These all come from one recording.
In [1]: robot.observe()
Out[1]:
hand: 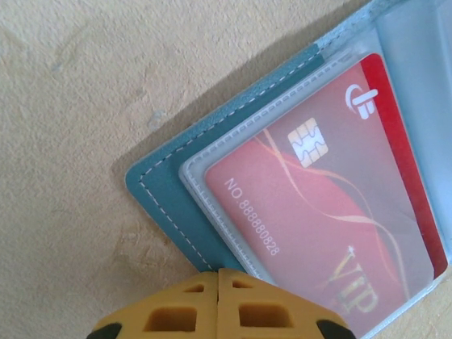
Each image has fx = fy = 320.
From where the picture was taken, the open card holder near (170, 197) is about 7.8 cm away.
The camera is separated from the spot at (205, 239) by 8.4 cm.
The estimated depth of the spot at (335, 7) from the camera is 8.3 cm.
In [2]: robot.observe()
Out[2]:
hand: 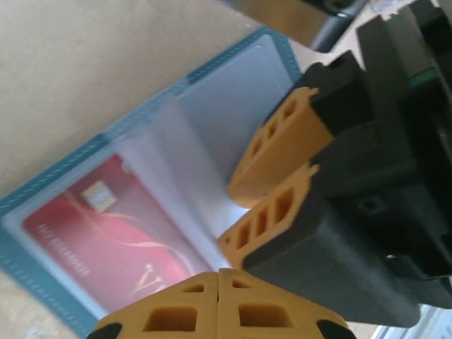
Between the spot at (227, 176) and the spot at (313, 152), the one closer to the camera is the spot at (313, 152).
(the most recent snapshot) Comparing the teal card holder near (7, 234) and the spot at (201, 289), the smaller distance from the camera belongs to the spot at (201, 289).
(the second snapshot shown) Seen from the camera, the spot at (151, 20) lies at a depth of 12.8 cm.
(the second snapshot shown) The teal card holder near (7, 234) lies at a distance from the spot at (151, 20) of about 9.9 cm.
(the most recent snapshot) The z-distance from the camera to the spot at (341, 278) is 8.5 cm.
